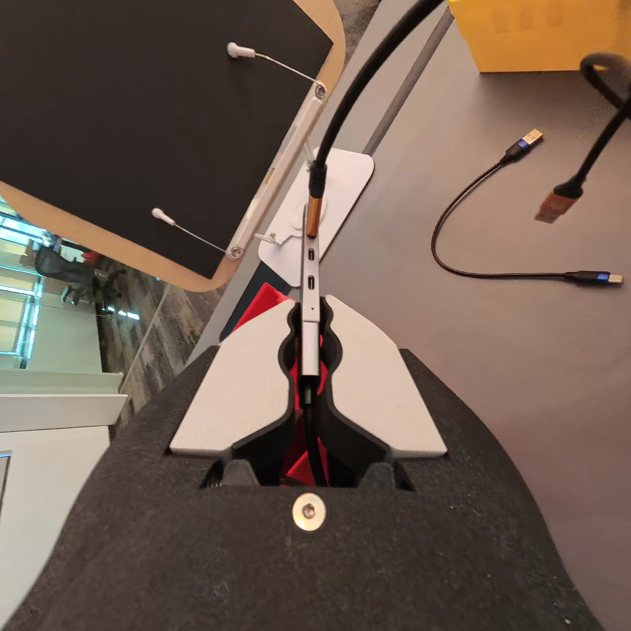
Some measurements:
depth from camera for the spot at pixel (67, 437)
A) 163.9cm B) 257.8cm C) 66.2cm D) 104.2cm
B
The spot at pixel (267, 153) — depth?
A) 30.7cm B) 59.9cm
A
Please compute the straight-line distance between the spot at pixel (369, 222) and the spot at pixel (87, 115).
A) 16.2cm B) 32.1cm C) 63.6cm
B
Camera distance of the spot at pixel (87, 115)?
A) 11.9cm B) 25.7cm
B
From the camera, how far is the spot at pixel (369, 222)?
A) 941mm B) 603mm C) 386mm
C
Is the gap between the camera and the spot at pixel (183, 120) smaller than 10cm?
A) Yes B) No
B
